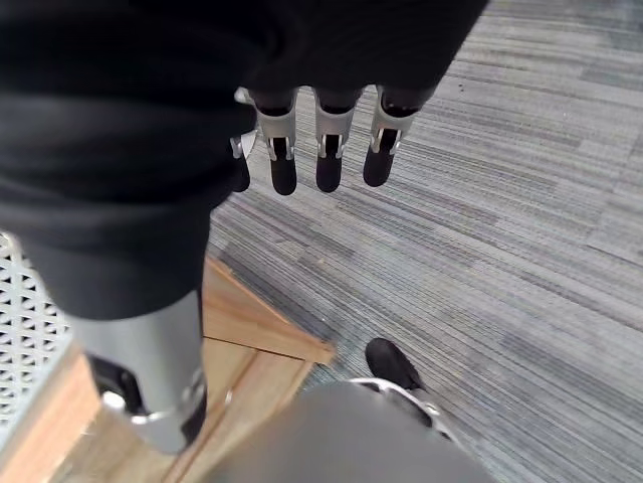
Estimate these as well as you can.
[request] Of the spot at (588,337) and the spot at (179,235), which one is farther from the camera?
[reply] The spot at (588,337).
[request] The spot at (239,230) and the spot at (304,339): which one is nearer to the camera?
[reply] The spot at (304,339).
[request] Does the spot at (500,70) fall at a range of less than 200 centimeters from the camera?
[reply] Yes.
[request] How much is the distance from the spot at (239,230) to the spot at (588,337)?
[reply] 78.8 centimeters.
